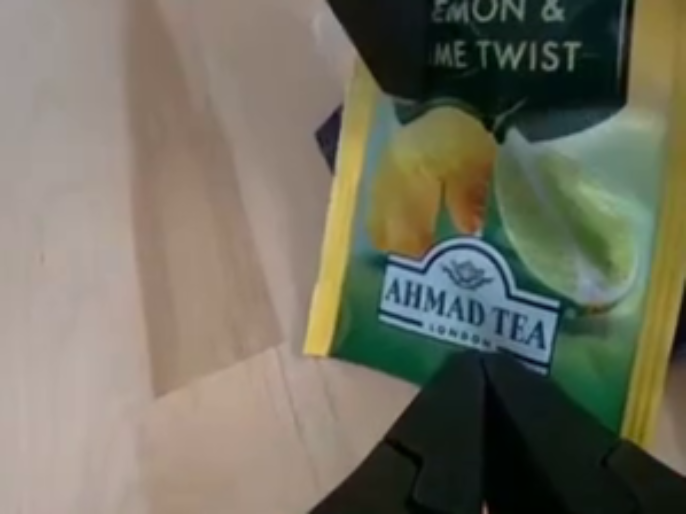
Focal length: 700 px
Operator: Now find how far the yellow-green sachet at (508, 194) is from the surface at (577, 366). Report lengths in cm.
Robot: 2.8
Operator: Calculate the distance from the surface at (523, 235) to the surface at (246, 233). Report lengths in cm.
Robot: 6.4
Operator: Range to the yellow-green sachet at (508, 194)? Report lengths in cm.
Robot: 10.4
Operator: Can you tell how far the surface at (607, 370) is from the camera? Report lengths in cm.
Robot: 9.7
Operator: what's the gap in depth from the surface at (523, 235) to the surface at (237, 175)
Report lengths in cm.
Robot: 4.8
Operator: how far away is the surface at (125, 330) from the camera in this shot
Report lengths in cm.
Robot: 15.3
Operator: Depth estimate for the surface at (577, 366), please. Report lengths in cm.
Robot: 9.9
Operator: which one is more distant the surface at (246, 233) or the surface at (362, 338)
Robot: surface at (246, 233)
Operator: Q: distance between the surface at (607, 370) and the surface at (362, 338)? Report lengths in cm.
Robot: 4.3
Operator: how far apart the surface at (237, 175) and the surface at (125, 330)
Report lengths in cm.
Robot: 4.0
